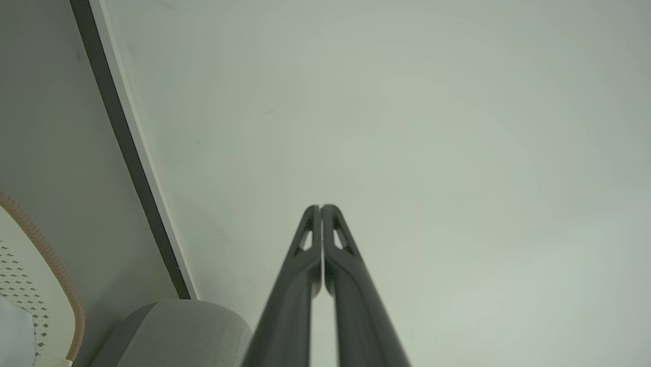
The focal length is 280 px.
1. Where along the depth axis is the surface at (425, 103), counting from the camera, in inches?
24.1 in
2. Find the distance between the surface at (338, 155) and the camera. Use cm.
67.5 cm
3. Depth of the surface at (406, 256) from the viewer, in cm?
83.4 cm
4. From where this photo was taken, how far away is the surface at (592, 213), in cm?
73.6 cm
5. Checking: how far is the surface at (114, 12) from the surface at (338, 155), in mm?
545 mm
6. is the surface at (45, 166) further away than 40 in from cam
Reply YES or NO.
NO
